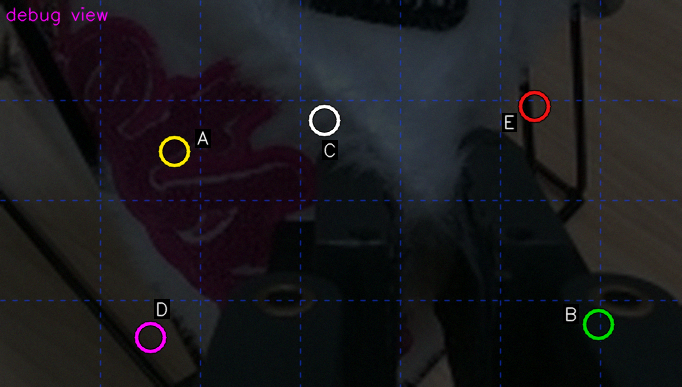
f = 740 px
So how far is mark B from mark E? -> 25.1 cm
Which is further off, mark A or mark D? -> mark D
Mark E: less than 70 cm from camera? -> yes
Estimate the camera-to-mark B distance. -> 6.4 cm
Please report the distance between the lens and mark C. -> 9.1 cm
